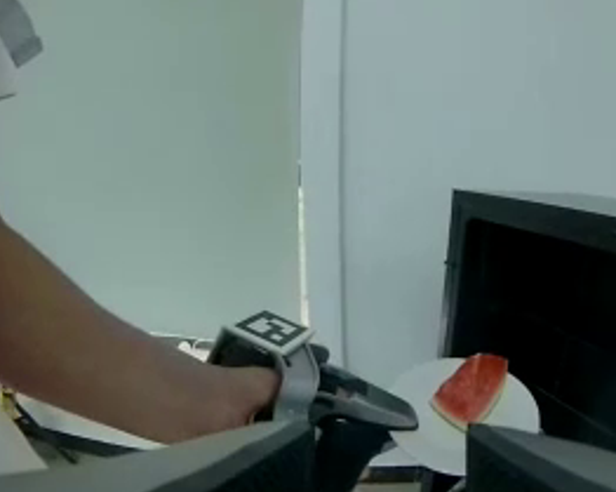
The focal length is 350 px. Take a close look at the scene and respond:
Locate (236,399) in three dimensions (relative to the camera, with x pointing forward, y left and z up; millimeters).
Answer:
(252, 55, -110)

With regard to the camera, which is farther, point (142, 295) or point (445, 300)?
point (142, 295)

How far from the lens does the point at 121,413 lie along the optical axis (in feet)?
0.782

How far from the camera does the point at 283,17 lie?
989mm

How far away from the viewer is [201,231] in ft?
3.959

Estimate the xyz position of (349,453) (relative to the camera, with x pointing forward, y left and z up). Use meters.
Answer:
(0.276, -0.029, -0.177)

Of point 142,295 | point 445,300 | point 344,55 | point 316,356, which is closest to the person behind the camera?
point 316,356

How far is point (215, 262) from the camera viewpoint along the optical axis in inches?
48.24

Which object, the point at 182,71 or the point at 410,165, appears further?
the point at 182,71

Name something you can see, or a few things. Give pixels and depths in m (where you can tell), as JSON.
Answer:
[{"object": "plate", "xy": [509, 410], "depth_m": 0.288}, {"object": "fridge", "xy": [584, 318]}]

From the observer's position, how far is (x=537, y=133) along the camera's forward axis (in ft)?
2.477

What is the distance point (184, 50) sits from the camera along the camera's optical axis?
1.077 metres

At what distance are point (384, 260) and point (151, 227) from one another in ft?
2.675

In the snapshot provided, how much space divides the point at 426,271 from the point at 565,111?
1.860 feet

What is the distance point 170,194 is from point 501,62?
107.2 cm

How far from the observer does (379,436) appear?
0.286m

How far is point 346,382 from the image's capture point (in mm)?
295

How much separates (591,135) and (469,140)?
339mm
